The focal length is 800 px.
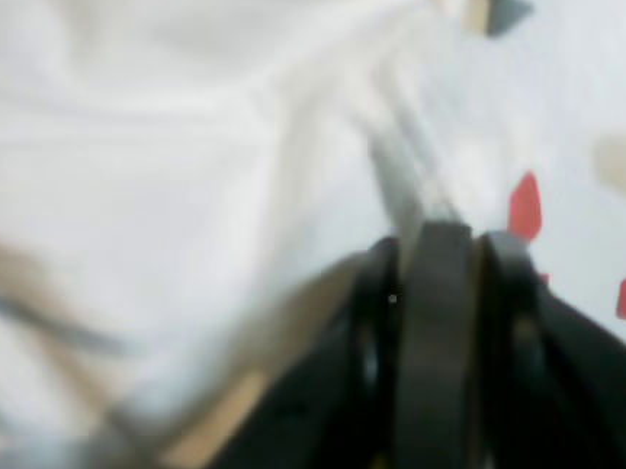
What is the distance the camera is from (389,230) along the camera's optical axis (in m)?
0.124

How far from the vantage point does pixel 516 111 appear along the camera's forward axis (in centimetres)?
12.4

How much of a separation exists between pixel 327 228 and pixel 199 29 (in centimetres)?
3.4

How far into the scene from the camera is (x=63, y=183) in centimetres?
12.6

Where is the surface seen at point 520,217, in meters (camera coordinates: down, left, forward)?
(-0.003, -0.033, 0.124)

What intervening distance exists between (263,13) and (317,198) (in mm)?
28

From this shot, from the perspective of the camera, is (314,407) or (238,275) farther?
(238,275)

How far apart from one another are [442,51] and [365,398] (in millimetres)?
60

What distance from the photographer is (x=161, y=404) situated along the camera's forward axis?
0.409 feet

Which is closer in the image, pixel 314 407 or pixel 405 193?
pixel 314 407

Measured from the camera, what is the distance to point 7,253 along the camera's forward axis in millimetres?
125

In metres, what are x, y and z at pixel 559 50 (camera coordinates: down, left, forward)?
(-0.029, -0.039, 0.123)

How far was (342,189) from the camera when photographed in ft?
0.409

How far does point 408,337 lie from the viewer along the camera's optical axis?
91 millimetres

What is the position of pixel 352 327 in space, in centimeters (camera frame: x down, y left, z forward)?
(1.1, -0.5, 9.4)

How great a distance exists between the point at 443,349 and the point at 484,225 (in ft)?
0.130

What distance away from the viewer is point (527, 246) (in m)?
0.124

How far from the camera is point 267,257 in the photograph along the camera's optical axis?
0.410 feet
